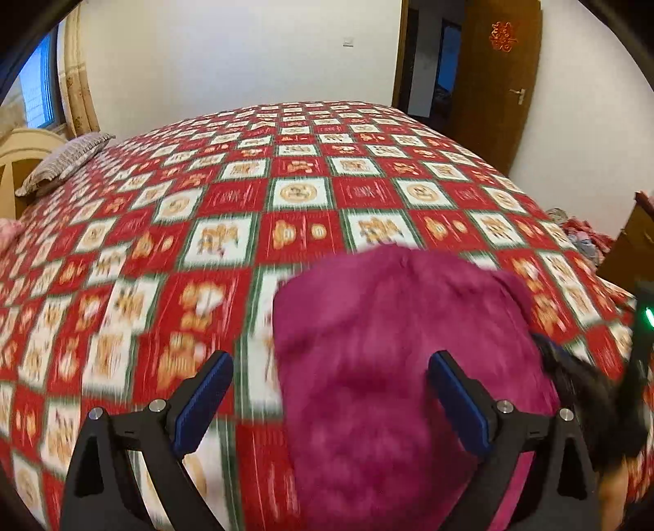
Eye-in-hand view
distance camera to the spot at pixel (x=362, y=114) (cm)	75.6
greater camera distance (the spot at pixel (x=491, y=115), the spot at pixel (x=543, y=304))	spot at pixel (x=491, y=115)
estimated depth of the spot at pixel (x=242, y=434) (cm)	14.3
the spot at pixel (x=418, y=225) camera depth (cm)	31.3
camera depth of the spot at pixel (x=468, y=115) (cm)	183.5
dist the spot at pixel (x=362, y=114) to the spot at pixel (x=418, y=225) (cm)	68.7
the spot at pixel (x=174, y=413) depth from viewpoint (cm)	6.2
